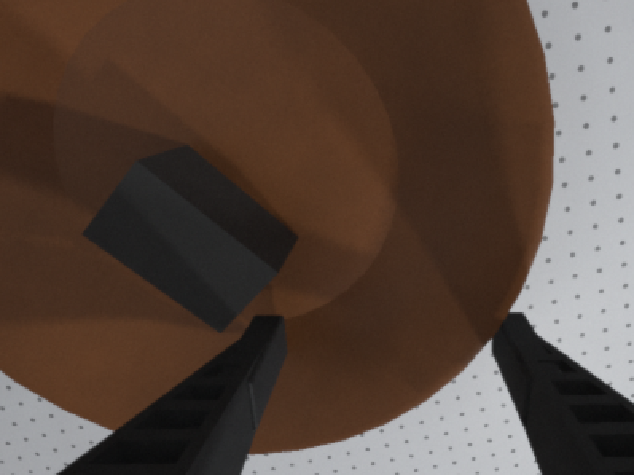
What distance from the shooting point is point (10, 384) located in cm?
18.1

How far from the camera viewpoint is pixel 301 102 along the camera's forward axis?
0.120 m

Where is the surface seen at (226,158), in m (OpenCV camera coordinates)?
(-0.025, -0.024, 0.129)

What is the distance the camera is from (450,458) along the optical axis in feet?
0.537

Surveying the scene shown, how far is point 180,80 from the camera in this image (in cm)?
12.4

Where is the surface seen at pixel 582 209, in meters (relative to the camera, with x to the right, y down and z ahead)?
(0.086, -0.009, 0.119)

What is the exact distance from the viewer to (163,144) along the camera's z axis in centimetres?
13.1

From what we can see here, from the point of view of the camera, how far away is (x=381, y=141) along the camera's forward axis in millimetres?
119

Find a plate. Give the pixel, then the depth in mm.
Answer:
[241, 56], 118 mm

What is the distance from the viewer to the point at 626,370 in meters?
0.136

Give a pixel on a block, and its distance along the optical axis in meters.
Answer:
(191, 235), 0.111 meters

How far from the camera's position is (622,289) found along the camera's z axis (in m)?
0.126
